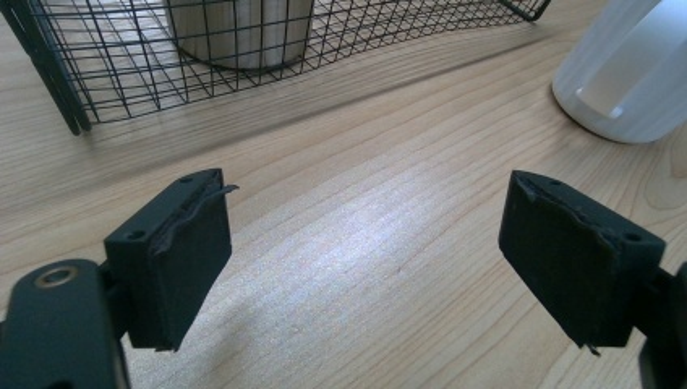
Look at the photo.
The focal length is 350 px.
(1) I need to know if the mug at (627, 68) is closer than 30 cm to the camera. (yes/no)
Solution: yes
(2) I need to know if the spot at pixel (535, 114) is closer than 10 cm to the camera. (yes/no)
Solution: no
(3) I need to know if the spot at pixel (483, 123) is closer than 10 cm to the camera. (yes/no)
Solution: no
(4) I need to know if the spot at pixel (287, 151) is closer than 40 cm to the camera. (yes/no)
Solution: yes
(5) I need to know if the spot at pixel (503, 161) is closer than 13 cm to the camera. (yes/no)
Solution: no
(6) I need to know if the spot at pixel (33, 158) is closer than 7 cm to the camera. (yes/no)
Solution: no
